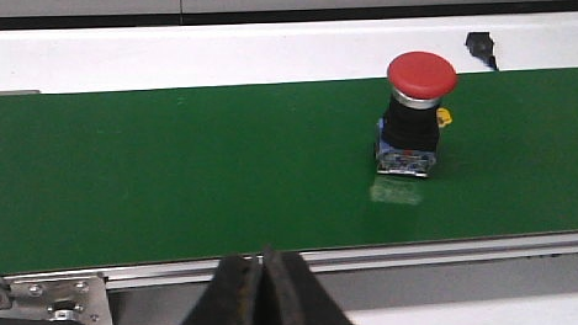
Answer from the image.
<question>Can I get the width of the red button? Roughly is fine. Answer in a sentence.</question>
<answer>A grasp on the red button requires a jaw opening of about 37 millimeters.</answer>
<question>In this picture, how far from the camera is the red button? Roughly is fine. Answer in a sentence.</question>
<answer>The distance between the camera and the red button comes out to 338 millimeters.</answer>
